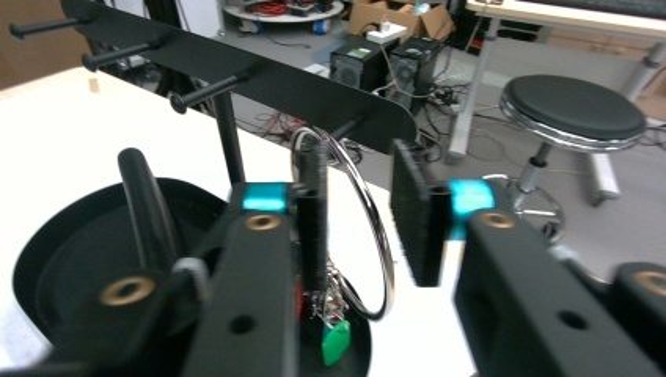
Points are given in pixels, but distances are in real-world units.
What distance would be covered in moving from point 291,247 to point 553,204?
4.483ft

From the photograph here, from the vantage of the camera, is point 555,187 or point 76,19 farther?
point 555,187

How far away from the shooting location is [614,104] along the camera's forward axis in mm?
821

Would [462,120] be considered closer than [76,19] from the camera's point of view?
No

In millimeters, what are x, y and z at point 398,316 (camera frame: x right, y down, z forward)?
(52, 102, 271)

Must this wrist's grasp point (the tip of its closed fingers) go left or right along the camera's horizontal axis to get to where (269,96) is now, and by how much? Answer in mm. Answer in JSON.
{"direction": "left", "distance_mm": 40}

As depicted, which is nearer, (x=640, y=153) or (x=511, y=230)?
(x=511, y=230)

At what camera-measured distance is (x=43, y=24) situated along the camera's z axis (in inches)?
7.69

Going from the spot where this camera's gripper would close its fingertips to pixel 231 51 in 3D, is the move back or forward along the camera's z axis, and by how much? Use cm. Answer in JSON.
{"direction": "forward", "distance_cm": 5.8}

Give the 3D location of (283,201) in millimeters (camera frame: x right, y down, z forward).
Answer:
(-13, 4, 87)

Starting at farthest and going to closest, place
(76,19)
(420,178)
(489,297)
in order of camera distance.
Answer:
1. (76,19)
2. (420,178)
3. (489,297)

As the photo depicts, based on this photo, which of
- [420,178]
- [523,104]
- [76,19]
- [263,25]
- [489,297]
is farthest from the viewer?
[263,25]

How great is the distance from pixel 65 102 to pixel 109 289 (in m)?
0.59

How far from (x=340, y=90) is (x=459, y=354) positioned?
214 mm

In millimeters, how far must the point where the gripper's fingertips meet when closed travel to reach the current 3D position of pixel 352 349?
176

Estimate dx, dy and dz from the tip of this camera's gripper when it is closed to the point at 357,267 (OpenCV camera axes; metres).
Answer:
(0.013, 0.065, 0.193)

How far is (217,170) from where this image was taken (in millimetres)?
397

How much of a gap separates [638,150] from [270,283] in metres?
2.20

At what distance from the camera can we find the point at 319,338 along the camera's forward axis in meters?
0.24

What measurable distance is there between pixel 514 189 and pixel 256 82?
1.14m

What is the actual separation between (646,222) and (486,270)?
5.509 feet

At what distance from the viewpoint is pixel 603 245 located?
3.882 feet

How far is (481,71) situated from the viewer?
152.3cm

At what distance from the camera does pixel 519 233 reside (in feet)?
0.22

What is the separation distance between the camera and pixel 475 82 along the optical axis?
1.57 meters

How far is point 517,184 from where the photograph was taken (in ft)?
3.58

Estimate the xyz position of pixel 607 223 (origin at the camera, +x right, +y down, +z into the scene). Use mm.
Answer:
(1022, 133, 1261)
